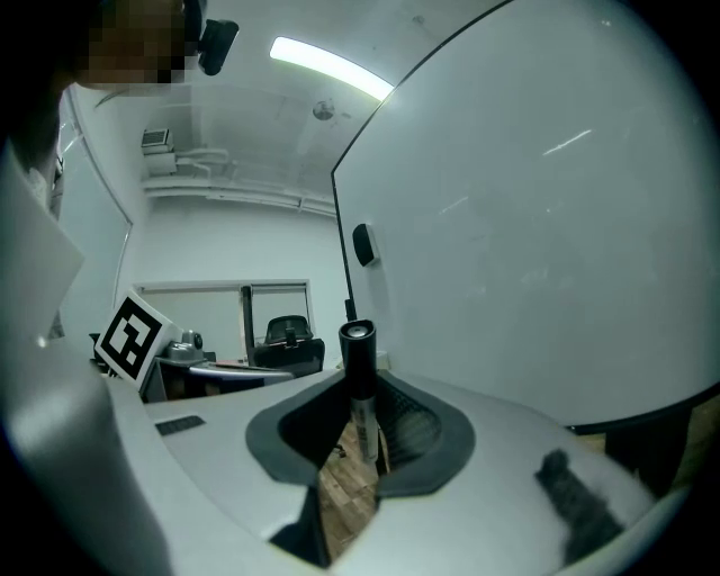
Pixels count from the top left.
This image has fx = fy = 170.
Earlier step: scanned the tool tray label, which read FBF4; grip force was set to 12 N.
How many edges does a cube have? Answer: A cube has 12 edges.
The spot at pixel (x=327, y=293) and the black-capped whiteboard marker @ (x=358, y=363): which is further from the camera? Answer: The farther one is the spot at pixel (x=327, y=293).
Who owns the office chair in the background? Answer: The photo can't show who owns the chair, so I can't tell.
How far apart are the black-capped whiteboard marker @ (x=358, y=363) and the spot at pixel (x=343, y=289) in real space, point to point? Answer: I get 243 cm.
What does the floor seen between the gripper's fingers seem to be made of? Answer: Wood or wood-look planks
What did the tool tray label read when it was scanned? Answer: The tool tray label read FBF4.
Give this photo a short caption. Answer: Gripper view of an office room
